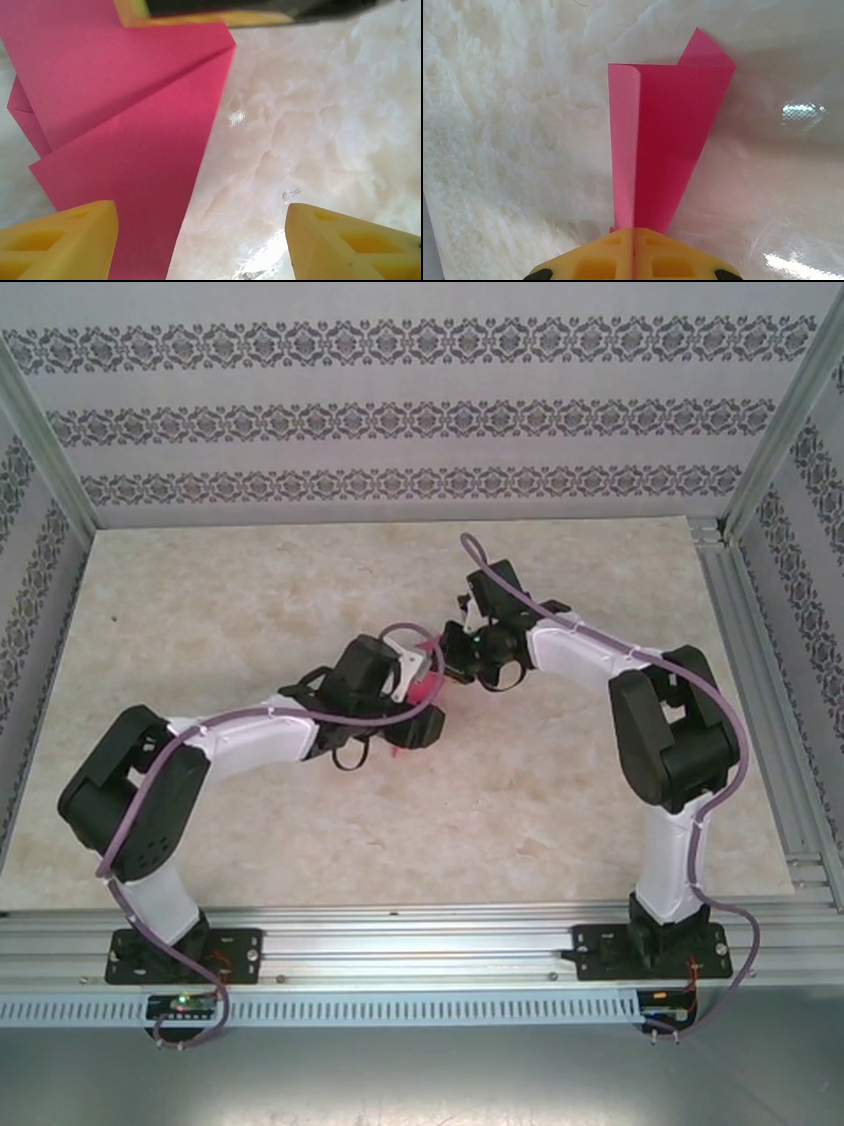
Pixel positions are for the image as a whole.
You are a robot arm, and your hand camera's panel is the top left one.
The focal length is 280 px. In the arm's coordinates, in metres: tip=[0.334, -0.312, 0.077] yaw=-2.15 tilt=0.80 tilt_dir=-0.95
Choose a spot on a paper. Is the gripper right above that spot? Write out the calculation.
Paper: pixel (122, 121)
Going straight down, the gripper lands at: (193, 214)
Offset right in the picture ≈ -0.029 m
Offset up in the picture ≈ 0.032 m
Picture right, in the arm's axes = (cos(yaw), sin(yaw)) = (cos(-2.15), sin(-2.15)) = (-0.547, -0.837)
Picture up, in the arm's axes = (-sin(yaw), cos(yaw)) = (0.837, -0.547)
Move = offset right · picture right + offset up · picture up = -0.029 · (-0.547, -0.837) + 0.032 · (0.837, -0.547) = (0.043, 0.007) m
New position = tip + move = (0.334, -0.312) + (0.043, 0.007) = (0.377, -0.305) m
Distance to move = √(0.043² + 0.007²) = 0.044 m
Lined up (within 0.02 m)? 0.044 ≥ 0.02, so no
